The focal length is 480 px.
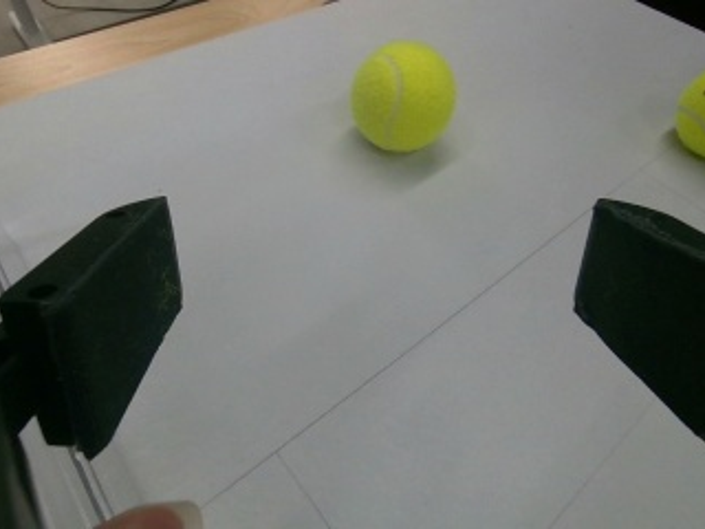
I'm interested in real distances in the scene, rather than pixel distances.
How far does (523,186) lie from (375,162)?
0.097m

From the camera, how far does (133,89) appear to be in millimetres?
335

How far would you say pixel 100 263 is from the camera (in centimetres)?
7.2

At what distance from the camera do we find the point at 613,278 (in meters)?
0.089

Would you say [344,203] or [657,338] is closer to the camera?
[657,338]

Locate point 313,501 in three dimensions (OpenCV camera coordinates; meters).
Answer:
(-0.015, 0.094, 0.188)

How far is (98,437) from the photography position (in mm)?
72

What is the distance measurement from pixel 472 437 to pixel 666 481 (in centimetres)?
8.5

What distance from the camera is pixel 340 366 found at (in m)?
0.224

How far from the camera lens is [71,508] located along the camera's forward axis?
0.579 ft

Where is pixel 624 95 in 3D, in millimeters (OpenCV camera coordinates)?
(222, -138, 389)

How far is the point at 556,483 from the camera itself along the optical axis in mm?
201

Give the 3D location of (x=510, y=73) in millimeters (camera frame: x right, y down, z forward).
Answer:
(129, -157, 392)

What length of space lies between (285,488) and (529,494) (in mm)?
101

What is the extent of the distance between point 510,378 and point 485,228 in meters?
0.095

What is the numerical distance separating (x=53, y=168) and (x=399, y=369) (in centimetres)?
23.3

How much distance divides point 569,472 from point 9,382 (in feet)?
0.694

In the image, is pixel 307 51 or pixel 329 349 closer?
pixel 329 349

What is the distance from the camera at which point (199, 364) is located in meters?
0.217

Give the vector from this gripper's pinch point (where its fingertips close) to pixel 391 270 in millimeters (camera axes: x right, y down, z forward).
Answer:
(17, 8, 152)

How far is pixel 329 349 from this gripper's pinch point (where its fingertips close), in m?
0.130

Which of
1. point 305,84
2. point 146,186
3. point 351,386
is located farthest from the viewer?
point 305,84

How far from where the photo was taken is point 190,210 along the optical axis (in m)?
0.271

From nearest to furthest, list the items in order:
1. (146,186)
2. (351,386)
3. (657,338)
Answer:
(657,338), (351,386), (146,186)

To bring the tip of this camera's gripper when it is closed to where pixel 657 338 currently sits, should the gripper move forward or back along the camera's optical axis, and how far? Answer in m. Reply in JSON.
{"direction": "back", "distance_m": 0.028}

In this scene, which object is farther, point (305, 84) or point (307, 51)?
point (307, 51)

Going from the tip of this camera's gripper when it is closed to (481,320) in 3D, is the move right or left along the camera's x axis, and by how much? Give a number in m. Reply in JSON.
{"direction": "right", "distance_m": 0.063}
